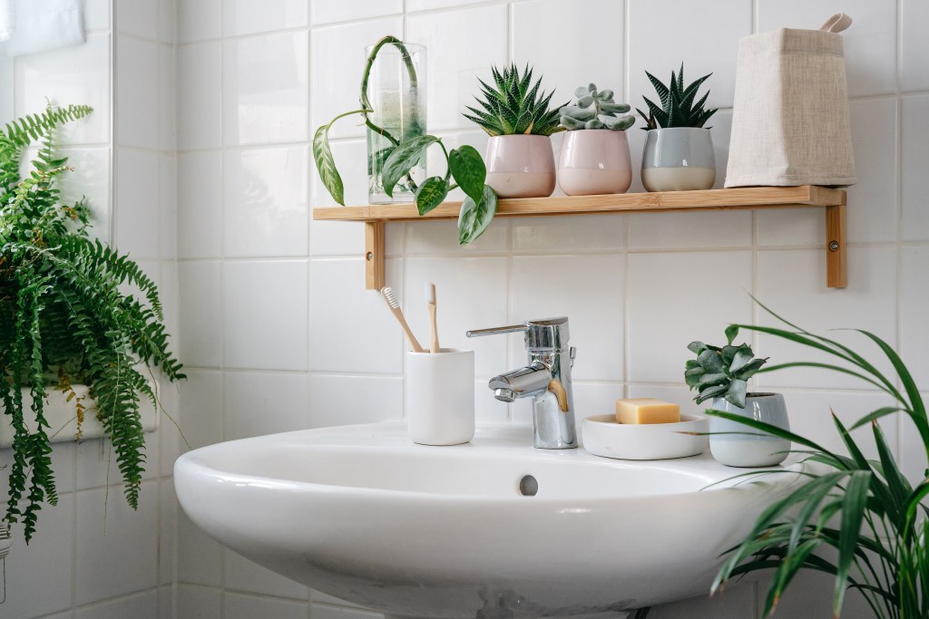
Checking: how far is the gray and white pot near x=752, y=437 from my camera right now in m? 1.39
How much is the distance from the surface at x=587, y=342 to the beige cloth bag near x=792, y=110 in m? 0.38
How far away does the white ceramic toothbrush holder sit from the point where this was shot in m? 1.56
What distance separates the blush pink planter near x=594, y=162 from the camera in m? 1.53
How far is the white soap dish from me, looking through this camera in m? 1.46
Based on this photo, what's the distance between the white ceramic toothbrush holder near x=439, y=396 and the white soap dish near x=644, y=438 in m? 0.24
